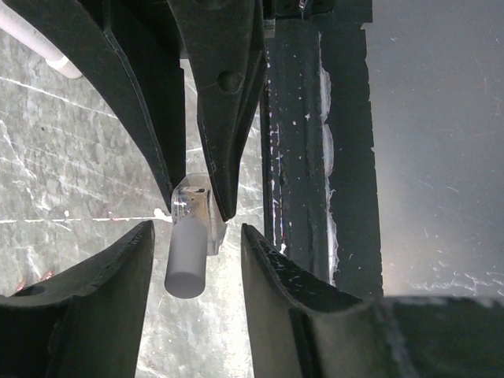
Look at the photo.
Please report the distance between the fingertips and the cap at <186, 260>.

2.6 centimetres

